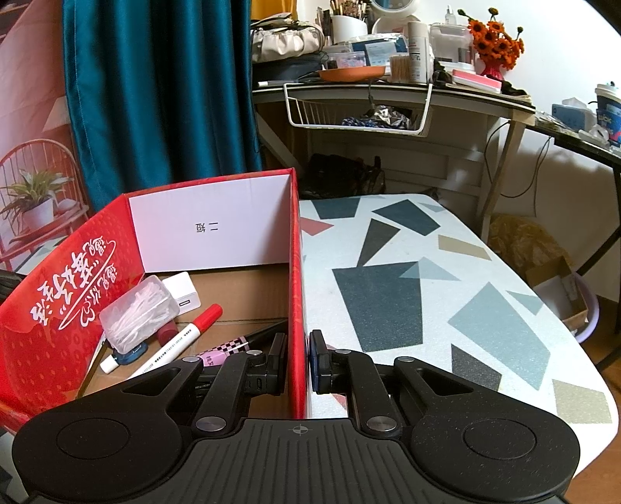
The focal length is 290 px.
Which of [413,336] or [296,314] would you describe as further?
[413,336]

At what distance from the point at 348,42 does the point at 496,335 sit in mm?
844

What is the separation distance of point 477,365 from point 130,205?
42.7 cm

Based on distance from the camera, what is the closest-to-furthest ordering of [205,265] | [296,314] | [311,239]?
[296,314] < [205,265] < [311,239]

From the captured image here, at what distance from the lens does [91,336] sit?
22.9 cm

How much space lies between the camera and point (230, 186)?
0.315 m

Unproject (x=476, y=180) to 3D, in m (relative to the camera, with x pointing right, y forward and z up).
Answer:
(0.679, 0.929, 0.350)

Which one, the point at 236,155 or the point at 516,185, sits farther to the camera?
the point at 516,185

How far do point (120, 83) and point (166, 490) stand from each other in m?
0.627

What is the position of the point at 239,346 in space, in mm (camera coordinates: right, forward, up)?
(-52, 239, -64)

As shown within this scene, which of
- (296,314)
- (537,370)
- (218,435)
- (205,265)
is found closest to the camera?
(218,435)

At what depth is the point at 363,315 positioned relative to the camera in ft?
0.963

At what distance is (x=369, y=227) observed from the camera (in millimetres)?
460

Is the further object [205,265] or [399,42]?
[399,42]

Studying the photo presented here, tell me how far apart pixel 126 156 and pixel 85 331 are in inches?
17.14

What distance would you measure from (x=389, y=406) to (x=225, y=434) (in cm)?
3.8

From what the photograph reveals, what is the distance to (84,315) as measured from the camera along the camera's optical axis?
224 mm

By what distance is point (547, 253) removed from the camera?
69.7cm

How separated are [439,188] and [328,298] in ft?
3.107

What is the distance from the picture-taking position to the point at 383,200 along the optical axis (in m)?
0.560

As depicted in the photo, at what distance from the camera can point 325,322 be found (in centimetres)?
28.9

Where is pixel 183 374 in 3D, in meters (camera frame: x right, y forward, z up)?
(-0.033, 0.075, -0.029)

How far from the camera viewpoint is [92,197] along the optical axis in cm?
52.7
